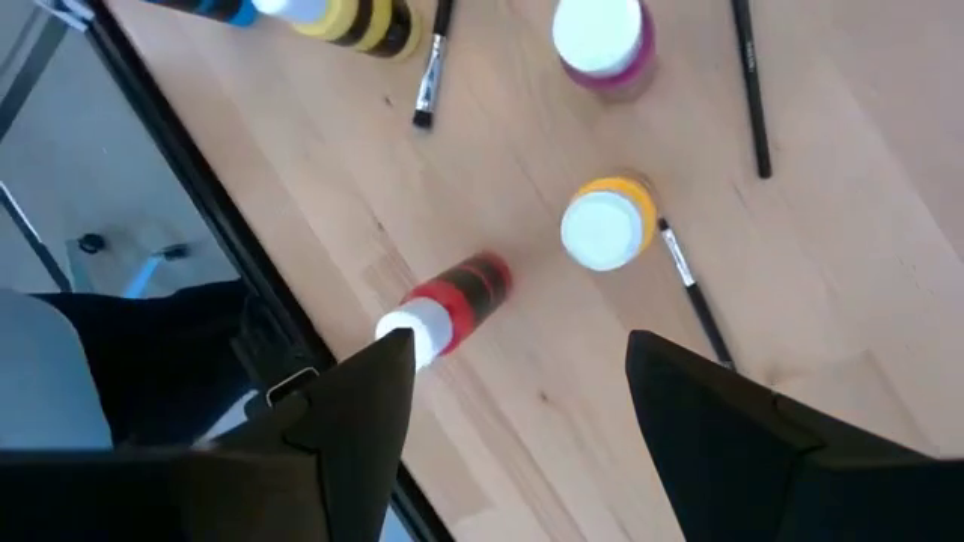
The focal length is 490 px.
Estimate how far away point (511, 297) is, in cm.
28.8
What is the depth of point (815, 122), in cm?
21.7
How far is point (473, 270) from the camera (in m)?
0.254
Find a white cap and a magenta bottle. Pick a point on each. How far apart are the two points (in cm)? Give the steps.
White cap: pixel (419, 315), depth ≈ 20.0 cm
Magenta bottle: pixel (604, 29), depth ≈ 14.8 cm
Offset in the image plane ≈ 11.1 cm
Depth offset = 20.0 − 14.8 = 5.2 cm
Distance = √(offset in the image plane² + depth offset²) = √(11.1² + 5.2²) = 12.3 cm
